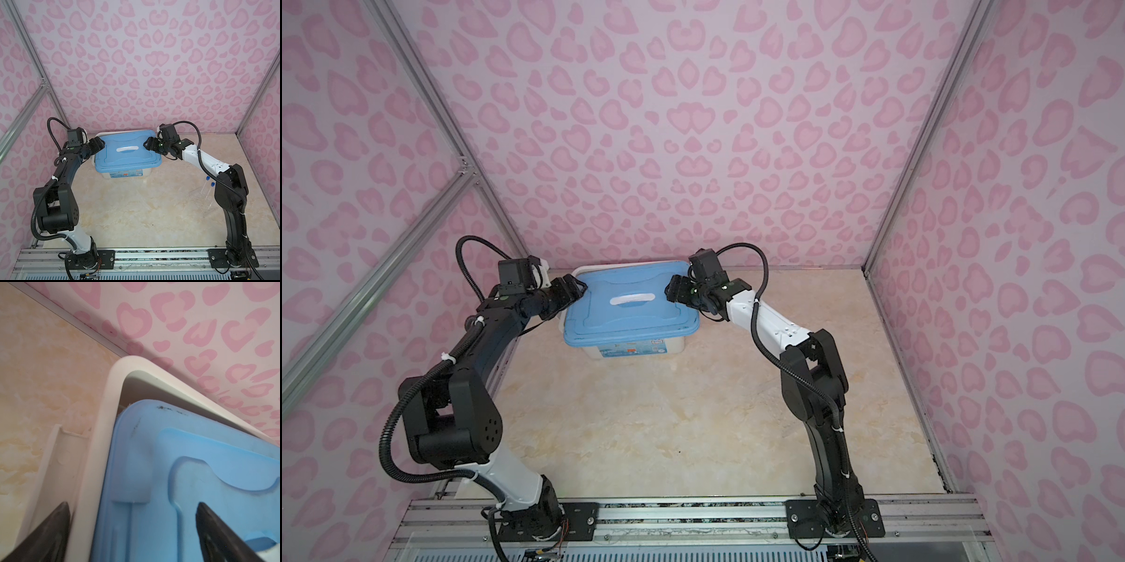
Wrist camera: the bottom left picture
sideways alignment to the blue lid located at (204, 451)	7 cm to the right
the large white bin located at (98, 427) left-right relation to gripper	Left
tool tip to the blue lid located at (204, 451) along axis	5 cm
